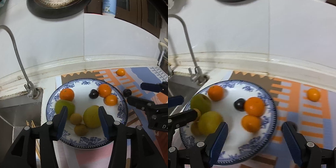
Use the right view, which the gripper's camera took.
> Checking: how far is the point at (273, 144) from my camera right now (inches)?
6.2 inches
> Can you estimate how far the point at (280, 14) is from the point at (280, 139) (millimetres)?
286 millimetres
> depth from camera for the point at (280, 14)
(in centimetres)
22.4 centimetres
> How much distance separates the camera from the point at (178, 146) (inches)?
6.0 inches
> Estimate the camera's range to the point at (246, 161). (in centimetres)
13.8 centimetres
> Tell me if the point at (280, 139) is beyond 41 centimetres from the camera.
no
